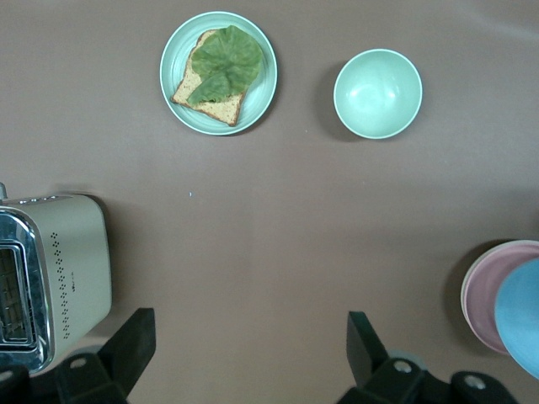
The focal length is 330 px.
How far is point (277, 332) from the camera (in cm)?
62.1
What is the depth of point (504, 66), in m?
0.528
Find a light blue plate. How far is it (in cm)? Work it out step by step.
Pixel: (258, 96)
Edges: (160, 73), (276, 73)
Span in the image = 276 - 160 = 116 px
True span ~ 19.7 cm
Depth = focal length * true span / span in the image = 330 * 19.7 / 116 = 56.0 cm
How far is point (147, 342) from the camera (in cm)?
14.3
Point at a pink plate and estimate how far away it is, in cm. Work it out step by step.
Pixel: (487, 273)
Edges: (478, 337), (509, 241)
Span in the image = sqrt((509 - 478)**2 + (337 - 241)**2) = 101 px
True span ~ 17.5 cm
Depth = focal length * true span / span in the image = 330 * 17.5 / 101 = 57.2 cm
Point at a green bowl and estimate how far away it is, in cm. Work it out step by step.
Pixel: (379, 88)
Edges: (378, 49), (378, 138)
Span in the image = 138 - 49 = 89 px
True span ~ 13.6 cm
Depth = focal length * true span / span in the image = 330 * 13.6 / 89 = 50.4 cm
